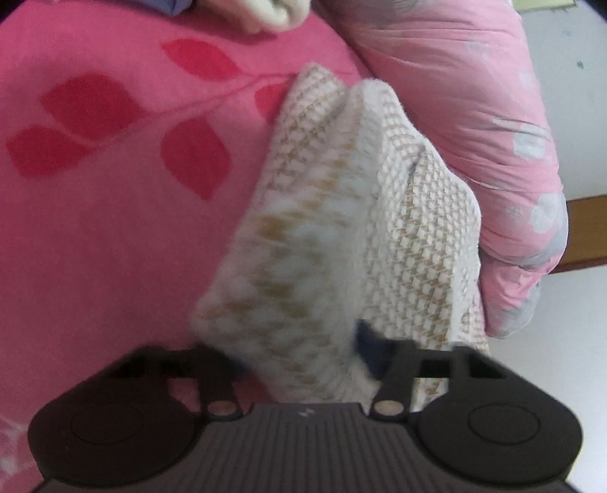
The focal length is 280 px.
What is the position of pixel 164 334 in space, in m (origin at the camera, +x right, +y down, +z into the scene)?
(-0.061, 0.032, 0.107)

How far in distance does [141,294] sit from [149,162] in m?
0.06

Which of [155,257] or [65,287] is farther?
[155,257]

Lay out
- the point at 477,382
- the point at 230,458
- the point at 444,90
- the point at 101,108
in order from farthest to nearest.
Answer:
the point at 444,90
the point at 101,108
the point at 477,382
the point at 230,458

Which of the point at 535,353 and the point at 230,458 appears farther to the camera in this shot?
the point at 535,353

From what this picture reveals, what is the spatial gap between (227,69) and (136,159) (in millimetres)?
93

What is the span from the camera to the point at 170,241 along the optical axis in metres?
0.12

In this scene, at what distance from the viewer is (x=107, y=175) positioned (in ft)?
0.33

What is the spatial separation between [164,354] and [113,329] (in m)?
0.03

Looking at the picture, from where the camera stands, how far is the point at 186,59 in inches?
5.12

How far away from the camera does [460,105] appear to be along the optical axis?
0.865ft

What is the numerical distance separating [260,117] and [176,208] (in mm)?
90

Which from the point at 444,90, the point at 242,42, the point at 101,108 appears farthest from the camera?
the point at 444,90

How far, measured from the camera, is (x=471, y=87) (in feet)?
0.78

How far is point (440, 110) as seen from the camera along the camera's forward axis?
11.30 inches

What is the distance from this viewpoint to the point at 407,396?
0.07m

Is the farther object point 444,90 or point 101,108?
point 444,90

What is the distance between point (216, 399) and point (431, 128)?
383 mm

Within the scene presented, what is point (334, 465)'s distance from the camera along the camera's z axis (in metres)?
0.04

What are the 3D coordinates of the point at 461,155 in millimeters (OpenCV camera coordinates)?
(210, -141, 321)

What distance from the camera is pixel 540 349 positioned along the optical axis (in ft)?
3.26

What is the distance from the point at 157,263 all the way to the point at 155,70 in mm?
111

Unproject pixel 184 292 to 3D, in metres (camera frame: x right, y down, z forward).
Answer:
(-0.055, 0.015, 0.119)
